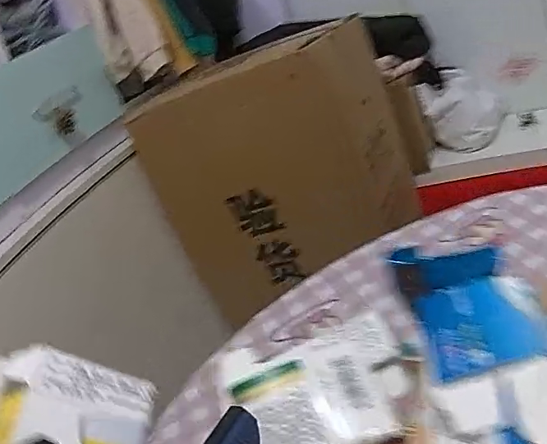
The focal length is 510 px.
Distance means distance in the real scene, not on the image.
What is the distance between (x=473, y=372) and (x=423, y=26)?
1287 millimetres

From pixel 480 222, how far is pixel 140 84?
101.9 centimetres

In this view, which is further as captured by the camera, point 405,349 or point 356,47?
point 356,47

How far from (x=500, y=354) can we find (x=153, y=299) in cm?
95.5

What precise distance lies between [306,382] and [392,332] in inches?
3.63

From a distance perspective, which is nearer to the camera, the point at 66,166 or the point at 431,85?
the point at 66,166

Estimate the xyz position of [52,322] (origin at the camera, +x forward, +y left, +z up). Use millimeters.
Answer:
(829, 402, -161)

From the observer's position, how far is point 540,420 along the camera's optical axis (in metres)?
0.137

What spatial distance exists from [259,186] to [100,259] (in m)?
0.341

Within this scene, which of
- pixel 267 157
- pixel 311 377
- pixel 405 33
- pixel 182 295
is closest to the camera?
pixel 311 377

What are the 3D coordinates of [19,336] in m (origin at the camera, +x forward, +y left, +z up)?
(0.764, 0.442, -0.172)

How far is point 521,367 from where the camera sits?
15.7 cm

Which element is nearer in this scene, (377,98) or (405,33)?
(377,98)

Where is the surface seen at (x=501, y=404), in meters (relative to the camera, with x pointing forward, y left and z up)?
(0.151, -0.075, -0.062)

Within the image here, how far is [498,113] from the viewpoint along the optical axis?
126.6 centimetres

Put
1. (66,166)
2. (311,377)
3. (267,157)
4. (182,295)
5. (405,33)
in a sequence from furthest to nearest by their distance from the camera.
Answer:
(405,33) > (182,295) > (66,166) > (267,157) > (311,377)

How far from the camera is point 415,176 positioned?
1.235 metres

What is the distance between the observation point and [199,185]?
39.83 inches

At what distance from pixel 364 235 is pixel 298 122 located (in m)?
0.248

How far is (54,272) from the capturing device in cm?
85.5

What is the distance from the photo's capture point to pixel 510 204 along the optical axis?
365mm

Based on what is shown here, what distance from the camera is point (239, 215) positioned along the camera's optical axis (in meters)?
1.018

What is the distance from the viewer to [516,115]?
1331mm
